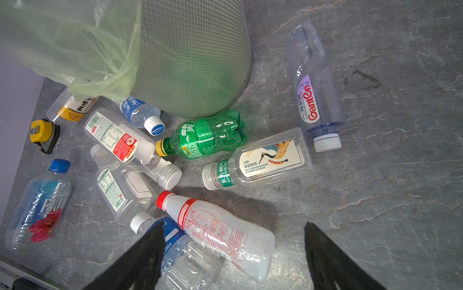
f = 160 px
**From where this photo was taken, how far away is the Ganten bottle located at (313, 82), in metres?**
0.224 m.

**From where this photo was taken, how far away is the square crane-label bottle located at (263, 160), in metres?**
0.213 m.

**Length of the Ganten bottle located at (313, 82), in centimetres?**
18.3 cm.

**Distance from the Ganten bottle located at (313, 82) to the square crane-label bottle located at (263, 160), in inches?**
4.8 in.

